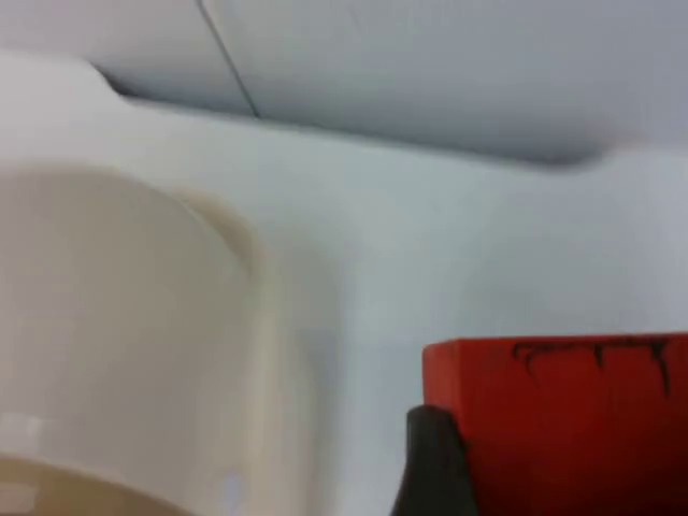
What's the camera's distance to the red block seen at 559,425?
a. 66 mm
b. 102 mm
b. 102 mm
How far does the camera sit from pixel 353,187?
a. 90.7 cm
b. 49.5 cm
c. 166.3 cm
b. 49.5 cm
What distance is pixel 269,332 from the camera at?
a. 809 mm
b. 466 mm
b. 466 mm
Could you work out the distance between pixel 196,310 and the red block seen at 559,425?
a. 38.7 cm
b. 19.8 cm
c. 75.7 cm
a. 38.7 cm
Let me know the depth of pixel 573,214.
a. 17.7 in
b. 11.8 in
a. 17.7 in
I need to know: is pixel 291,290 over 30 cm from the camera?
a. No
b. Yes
b. Yes
